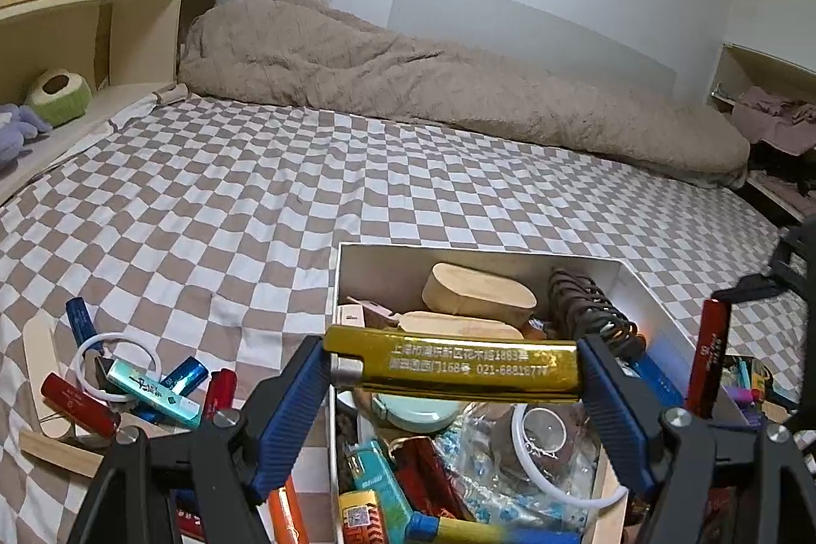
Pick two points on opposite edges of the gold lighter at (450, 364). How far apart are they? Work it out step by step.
Physical size ~ 1.8 cm
Edges: (448, 399), (453, 337)
Apparent size = sqrt((453 - 448)**2 + (399 - 337)**2) = 62 px
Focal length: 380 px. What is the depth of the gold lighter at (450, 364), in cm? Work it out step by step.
Distance from the camera = focal length * physical size / apparent size = 380 * 1.8 / 62 = 11.0 cm
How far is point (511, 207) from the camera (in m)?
0.644
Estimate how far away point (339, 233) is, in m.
0.474
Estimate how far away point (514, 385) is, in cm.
9.9
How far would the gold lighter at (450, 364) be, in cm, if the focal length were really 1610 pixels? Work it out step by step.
Distance from the camera = focal length * physical size / apparent size = 1610 * 1.8 / 62 = 46.7 cm
